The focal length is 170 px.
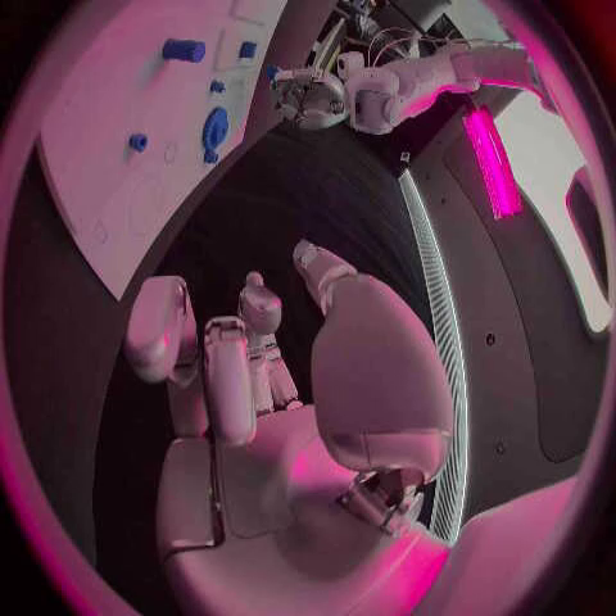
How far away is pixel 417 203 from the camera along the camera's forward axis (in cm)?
173.7

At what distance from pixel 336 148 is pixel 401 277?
1.180 meters

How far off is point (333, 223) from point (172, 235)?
0.880 meters

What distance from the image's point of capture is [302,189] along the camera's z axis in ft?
3.073

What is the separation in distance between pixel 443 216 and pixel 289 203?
5.419ft

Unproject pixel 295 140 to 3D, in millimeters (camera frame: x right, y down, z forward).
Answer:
(-53, -1050, 1107)

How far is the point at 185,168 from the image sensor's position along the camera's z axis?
7.69 inches

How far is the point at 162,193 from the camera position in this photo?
169 millimetres

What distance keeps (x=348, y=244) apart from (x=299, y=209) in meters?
0.331

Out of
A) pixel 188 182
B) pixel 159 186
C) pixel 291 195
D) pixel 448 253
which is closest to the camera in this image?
pixel 159 186

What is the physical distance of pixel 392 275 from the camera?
1129 mm

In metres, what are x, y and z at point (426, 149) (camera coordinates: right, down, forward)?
(1.841, -1.897, 1.753)

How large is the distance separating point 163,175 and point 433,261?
1890 mm

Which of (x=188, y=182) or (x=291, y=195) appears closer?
(x=188, y=182)

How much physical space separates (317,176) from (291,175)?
227 millimetres

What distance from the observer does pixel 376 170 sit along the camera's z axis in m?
1.767

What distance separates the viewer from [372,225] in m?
1.210

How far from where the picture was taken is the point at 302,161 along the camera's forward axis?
3.421 feet

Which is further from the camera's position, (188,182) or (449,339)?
(449,339)

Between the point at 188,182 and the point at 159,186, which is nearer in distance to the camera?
the point at 159,186

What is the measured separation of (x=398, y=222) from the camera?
4.979ft

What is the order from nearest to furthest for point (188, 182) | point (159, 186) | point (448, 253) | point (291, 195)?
point (159, 186) → point (188, 182) → point (291, 195) → point (448, 253)

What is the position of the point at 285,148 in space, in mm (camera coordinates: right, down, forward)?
(-119, -898, 1008)
